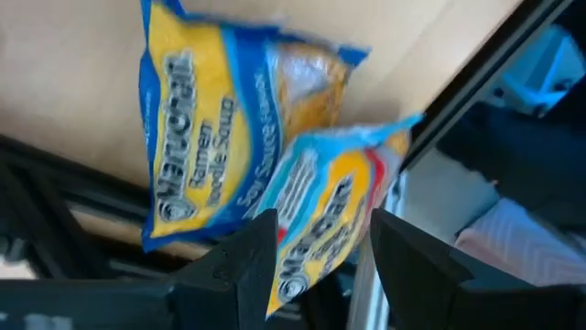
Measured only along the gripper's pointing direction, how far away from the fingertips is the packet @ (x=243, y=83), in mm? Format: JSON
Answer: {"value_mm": 50}
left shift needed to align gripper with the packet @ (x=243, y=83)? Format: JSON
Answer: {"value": true}
